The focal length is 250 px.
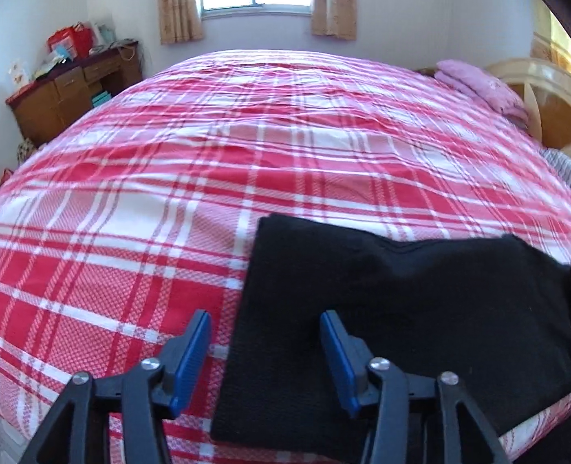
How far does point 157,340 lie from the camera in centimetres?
11.0

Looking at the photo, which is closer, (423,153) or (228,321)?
(228,321)

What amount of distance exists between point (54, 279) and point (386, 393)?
198 mm

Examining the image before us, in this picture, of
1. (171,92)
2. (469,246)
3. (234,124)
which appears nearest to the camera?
(469,246)

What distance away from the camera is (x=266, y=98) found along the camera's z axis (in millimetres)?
381

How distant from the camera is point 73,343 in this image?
93 millimetres

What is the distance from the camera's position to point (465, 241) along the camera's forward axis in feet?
0.502

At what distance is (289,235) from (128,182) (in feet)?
0.488

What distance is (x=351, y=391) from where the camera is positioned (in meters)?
0.067

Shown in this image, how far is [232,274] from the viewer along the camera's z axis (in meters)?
0.143

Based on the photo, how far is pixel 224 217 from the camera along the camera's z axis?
17.1 centimetres

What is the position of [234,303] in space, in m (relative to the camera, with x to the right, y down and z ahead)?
(-0.028, 0.039, 0.132)

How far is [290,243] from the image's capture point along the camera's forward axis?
0.435 feet

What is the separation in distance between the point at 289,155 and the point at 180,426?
239 millimetres

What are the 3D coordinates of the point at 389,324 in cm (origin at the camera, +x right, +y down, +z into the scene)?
(5.5, 4.7, 11.5)

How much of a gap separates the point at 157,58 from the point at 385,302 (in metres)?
2.599

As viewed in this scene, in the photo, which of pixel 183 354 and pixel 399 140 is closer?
pixel 183 354

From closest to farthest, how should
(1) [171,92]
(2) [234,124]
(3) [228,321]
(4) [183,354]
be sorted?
(4) [183,354]
(3) [228,321]
(2) [234,124]
(1) [171,92]

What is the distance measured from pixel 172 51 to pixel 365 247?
2498 millimetres

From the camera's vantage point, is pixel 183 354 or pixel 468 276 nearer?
pixel 183 354

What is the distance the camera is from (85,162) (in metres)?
0.206

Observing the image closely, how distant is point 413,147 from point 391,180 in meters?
0.120

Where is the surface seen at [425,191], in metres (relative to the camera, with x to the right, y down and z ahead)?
(0.143, -0.043, 0.225)
